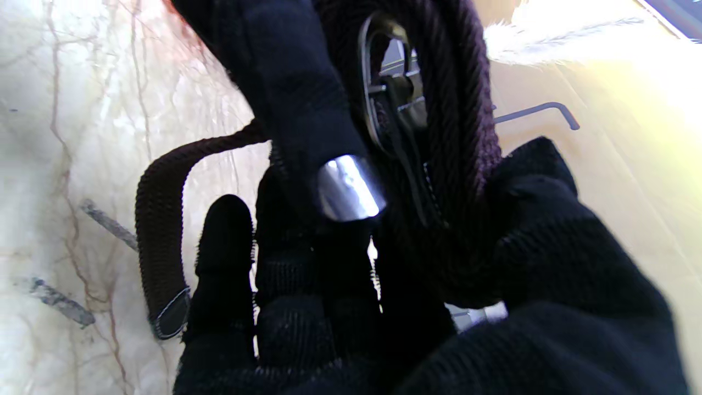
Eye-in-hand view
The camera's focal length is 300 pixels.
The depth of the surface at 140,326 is 20.4 centimeters.
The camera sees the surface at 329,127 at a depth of 6.8 centimeters.
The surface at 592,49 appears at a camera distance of 48.5 centimeters.
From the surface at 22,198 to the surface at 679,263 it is 56.0 centimeters.
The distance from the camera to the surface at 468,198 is 8.4 centimeters.
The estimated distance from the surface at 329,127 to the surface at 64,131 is 20.8 centimeters.
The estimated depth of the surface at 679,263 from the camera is 32.0 centimeters.
